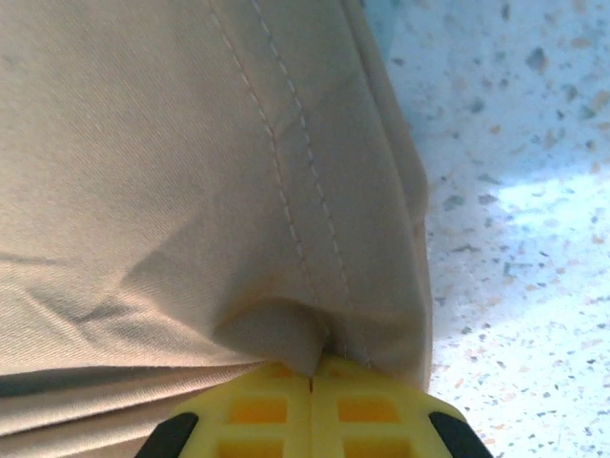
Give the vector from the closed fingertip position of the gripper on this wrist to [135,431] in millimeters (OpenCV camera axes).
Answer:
(-52, 25, 17)

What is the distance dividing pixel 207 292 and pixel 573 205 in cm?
7.8

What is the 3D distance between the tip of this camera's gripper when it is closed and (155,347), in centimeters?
4.0

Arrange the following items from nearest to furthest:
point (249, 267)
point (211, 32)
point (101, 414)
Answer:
point (211, 32) → point (249, 267) → point (101, 414)

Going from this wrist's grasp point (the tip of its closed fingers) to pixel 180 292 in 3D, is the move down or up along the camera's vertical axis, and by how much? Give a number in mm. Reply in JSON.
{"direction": "up", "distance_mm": 21}

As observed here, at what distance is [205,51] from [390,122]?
0.034 meters

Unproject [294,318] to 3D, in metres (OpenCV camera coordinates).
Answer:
(-0.003, 0.020, 0.086)

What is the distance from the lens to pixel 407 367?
0.090m

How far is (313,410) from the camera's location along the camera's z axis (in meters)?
0.063

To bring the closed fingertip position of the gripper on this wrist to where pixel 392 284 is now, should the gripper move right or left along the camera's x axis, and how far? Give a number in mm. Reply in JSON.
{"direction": "right", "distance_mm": 17}

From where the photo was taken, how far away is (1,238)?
7.7 centimetres

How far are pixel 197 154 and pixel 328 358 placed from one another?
5.2cm

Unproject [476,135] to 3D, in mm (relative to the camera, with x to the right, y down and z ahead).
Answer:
(29, -17, 64)

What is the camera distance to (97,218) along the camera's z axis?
76mm

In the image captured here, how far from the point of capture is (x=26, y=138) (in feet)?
0.219

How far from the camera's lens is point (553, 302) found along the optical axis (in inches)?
3.39

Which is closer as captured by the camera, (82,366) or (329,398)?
(329,398)

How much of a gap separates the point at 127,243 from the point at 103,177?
15 millimetres

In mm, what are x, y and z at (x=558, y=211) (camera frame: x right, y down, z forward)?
(50, -4, 73)

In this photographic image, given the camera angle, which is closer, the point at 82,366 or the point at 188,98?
the point at 188,98

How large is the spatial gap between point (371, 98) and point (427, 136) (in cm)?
1.2

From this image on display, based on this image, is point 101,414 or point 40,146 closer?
point 40,146

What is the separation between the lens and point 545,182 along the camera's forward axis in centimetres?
6.9

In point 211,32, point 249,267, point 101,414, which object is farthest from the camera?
point 101,414

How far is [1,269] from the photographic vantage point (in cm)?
8.2

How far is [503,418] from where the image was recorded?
0.364 feet
